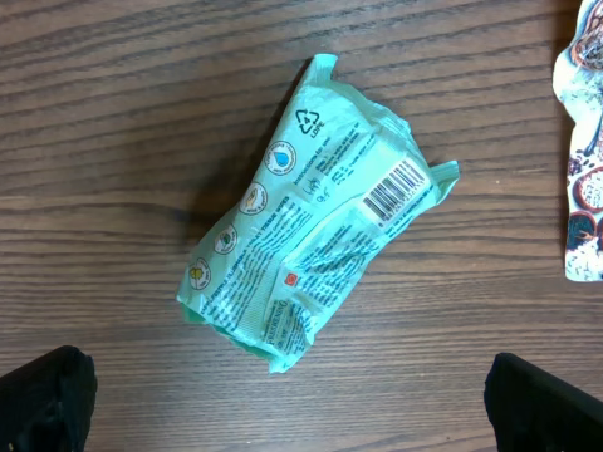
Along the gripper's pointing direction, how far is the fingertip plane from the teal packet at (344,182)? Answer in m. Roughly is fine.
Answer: Roughly 0.08 m ahead of the tips.
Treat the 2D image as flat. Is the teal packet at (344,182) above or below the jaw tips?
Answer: The teal packet at (344,182) appears above the jaw tips in the 2D image.
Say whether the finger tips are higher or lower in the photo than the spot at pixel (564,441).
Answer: In the photo, the finger tips appear higher than the spot at pixel (564,441).
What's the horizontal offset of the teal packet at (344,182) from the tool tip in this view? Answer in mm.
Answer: It's 24 mm to the right.
